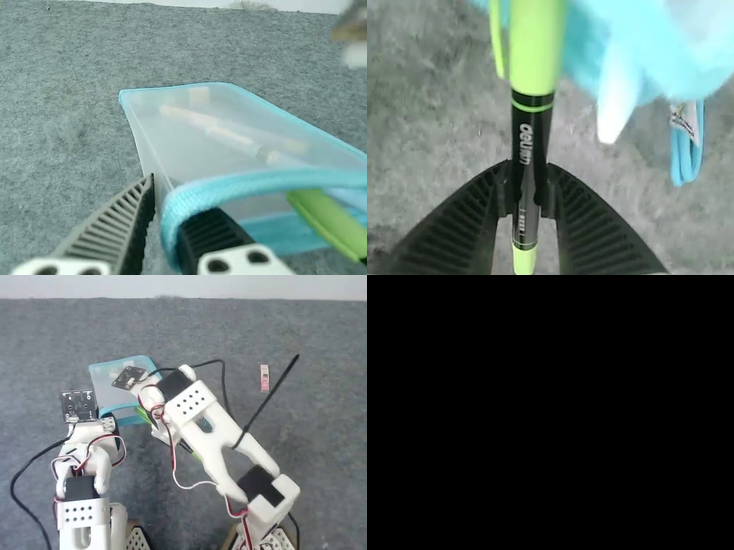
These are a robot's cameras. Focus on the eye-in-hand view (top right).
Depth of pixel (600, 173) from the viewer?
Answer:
8.9 inches.
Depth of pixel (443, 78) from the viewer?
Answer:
7.8 inches.
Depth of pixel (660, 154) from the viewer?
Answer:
8.6 inches.
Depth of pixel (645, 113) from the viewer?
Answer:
8.1 inches.
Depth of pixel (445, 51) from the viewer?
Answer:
7.5 inches.
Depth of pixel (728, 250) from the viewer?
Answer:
10.1 inches.
